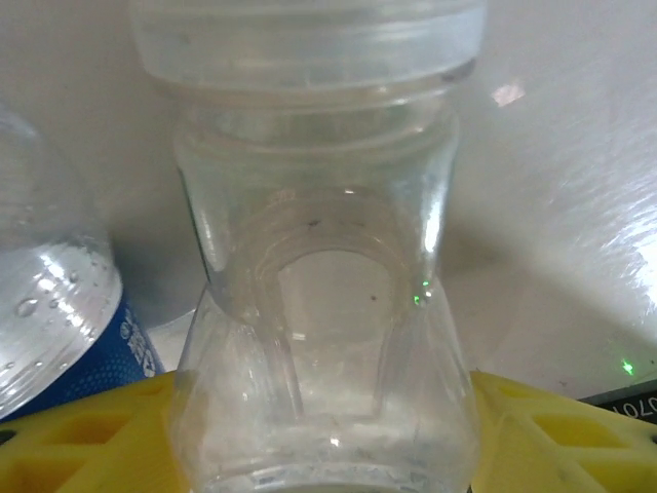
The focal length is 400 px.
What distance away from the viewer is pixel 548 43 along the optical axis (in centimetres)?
7.6

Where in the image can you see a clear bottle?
[318,257]

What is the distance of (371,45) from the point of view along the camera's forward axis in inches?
2.98

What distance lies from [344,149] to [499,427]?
0.205ft

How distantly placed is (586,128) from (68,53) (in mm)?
108

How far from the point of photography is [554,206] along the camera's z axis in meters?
0.098

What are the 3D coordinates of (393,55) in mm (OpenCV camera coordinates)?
(13, -37, 77)

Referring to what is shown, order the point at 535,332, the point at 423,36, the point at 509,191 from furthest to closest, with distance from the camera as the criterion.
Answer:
the point at 535,332 → the point at 509,191 → the point at 423,36

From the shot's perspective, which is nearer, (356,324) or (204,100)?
(204,100)

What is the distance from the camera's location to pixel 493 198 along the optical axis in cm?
9.7

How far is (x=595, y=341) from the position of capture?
0.419 feet

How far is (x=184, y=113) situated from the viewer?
0.085 metres

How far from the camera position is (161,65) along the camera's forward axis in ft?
0.261

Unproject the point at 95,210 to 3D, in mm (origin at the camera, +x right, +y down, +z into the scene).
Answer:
(-58, -9, 100)

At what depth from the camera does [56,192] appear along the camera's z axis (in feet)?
0.316

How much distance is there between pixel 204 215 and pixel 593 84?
8.8 centimetres

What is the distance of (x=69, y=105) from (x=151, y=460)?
7.3cm

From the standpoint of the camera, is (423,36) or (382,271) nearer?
(423,36)
